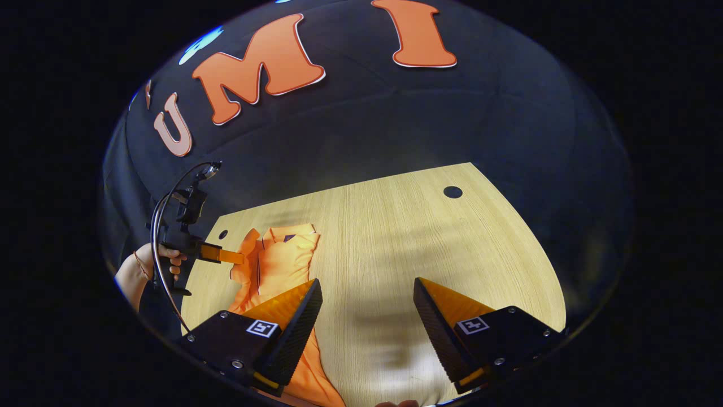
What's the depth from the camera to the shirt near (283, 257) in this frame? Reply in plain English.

That's 398 millimetres.

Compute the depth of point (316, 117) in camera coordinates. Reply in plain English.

Approximately 388 millimetres.

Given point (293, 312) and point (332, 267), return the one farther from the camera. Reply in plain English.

I think point (332, 267).

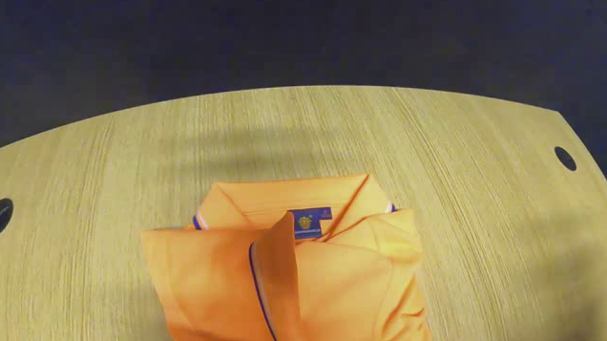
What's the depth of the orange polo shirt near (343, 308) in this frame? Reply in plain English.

That's 210 millimetres.

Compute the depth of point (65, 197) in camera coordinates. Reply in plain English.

Approximately 285 millimetres.

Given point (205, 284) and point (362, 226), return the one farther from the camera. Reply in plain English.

I think point (362, 226).

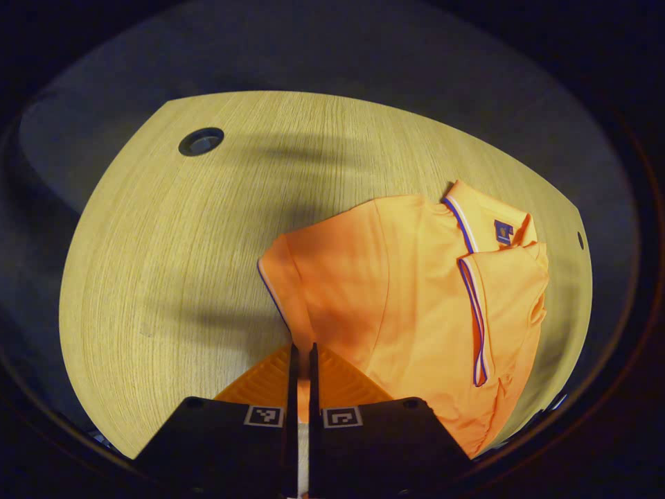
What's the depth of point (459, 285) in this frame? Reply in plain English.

That's 184 millimetres.

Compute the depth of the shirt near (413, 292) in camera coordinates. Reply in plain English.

Approximately 174 millimetres.

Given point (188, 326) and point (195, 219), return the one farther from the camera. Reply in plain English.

I think point (195, 219).

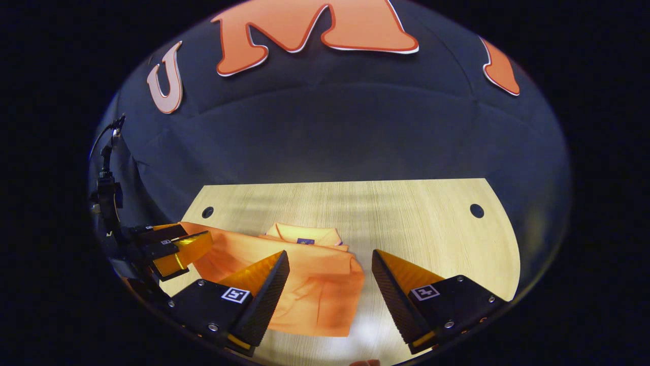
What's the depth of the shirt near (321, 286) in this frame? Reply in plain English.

That's 250 millimetres.

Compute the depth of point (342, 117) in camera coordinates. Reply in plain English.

Approximately 289 millimetres.

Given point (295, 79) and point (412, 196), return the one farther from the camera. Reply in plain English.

I think point (412, 196).

